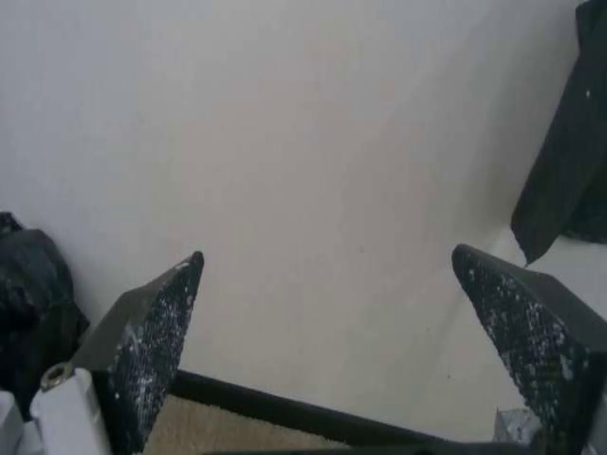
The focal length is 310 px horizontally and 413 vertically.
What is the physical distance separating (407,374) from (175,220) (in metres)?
0.46

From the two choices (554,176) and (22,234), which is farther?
(22,234)

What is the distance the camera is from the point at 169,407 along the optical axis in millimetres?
621

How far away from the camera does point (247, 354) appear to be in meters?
0.60

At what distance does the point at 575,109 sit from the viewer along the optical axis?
0.34 m

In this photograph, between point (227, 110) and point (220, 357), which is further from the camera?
point (220, 357)

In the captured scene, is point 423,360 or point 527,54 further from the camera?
point 423,360

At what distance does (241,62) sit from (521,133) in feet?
1.23

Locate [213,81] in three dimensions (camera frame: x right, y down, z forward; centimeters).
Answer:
(-12.5, -15.4, 42.2)

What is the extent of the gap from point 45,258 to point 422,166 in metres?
0.66

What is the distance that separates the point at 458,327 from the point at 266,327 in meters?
0.33

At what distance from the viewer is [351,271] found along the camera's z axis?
50.3cm

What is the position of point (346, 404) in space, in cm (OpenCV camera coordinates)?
(8.1, 25.3, 59.6)

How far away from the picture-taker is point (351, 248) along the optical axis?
489 mm

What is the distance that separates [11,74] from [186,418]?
1.710ft

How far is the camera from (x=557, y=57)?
36.6 centimetres

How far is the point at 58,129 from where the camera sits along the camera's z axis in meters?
0.48

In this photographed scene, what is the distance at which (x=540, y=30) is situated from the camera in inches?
13.92

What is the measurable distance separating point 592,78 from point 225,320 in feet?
1.89

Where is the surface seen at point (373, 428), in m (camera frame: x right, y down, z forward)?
(0.134, 0.288, 0.594)

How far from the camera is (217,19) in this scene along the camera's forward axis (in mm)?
392
